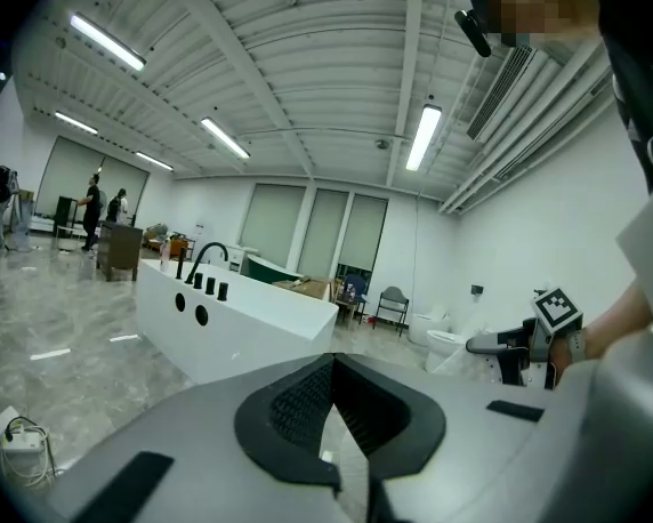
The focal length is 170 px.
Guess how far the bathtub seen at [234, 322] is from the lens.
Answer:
0.71 m
